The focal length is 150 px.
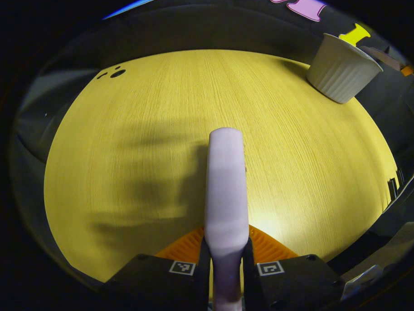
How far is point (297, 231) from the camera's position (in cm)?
15.0

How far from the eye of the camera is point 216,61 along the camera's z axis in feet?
1.067

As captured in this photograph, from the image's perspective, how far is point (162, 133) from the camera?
21.7 cm

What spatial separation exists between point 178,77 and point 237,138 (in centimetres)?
25.3

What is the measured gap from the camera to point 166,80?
0.921 ft

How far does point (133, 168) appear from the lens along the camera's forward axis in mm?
191

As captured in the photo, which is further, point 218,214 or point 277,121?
point 277,121

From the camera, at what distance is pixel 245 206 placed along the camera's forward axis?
110 millimetres

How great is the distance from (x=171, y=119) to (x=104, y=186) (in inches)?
6.43

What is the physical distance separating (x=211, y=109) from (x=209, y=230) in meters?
0.211

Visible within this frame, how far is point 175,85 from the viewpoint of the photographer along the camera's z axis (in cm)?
27.0

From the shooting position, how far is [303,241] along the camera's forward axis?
14.1cm

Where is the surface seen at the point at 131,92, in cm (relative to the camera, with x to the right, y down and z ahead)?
(-17.0, -15.7, 26.2)

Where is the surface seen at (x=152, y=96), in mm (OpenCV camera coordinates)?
(-112, -133, 255)

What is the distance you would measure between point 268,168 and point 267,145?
4.1cm

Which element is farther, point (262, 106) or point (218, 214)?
point (262, 106)

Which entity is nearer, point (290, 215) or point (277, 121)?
point (290, 215)
